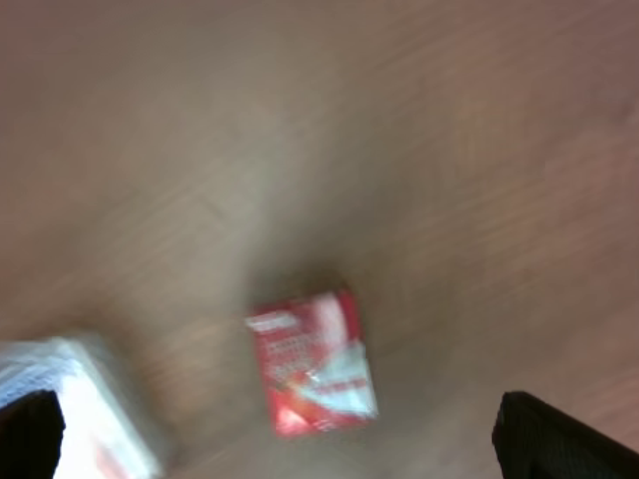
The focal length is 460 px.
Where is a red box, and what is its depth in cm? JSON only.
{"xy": [311, 355], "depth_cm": 31.4}
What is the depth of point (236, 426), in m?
0.349
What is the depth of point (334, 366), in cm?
31.4
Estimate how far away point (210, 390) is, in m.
0.349
